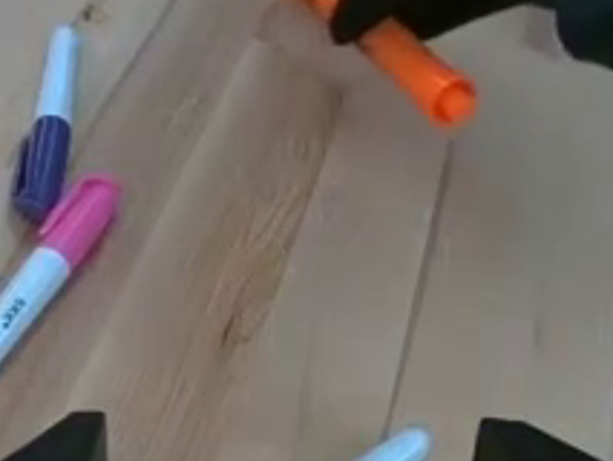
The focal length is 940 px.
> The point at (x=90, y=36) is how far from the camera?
34.2 centimetres
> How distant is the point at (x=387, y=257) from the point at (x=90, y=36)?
13.5 centimetres
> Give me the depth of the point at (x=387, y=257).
32.3 centimetres
